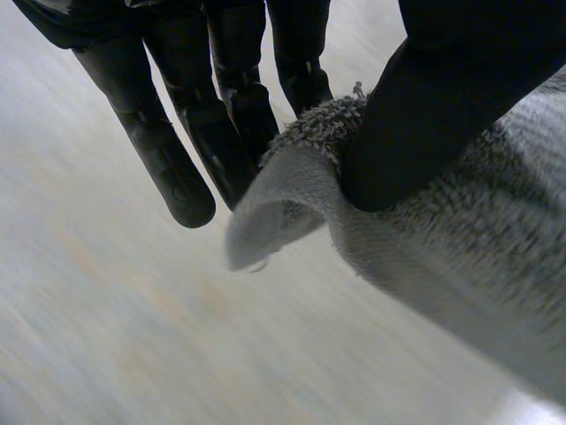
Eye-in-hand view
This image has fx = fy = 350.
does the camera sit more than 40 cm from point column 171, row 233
yes

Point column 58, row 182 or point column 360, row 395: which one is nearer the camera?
point column 360, row 395

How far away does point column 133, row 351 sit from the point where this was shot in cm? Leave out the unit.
48.3

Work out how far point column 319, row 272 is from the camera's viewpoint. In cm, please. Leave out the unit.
51.2

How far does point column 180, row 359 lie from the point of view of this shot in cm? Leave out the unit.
48.1

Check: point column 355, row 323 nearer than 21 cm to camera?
no

